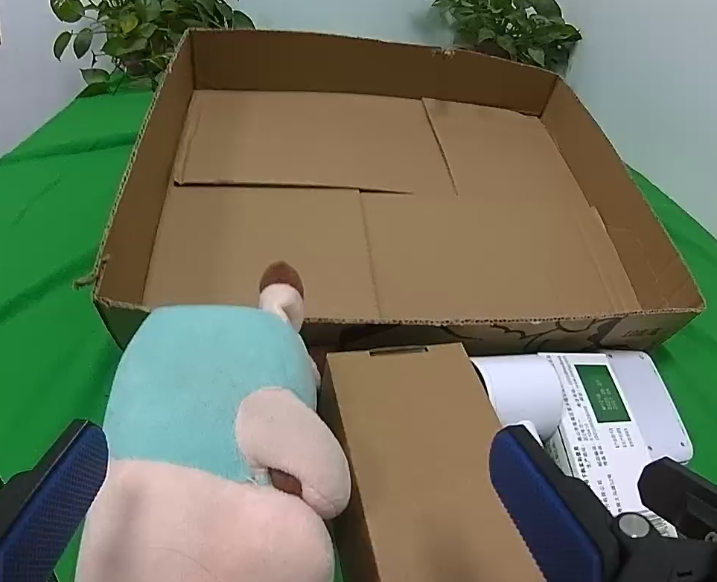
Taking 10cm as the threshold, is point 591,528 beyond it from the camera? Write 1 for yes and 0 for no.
0

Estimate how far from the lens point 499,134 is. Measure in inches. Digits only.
19.8

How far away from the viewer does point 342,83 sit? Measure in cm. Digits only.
48.1

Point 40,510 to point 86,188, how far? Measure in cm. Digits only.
49.1

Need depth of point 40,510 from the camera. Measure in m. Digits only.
0.064

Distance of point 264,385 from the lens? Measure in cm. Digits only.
17.3

